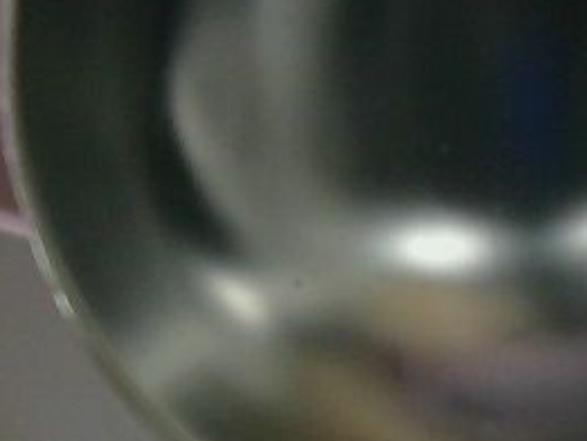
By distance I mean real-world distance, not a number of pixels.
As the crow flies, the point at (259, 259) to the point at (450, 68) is 1.1 inches.
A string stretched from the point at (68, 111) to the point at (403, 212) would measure 1.4 inches.
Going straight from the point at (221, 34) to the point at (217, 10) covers 0.1 inches.
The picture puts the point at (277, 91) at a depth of 4.5 inches.
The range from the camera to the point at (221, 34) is 4.5 inches.
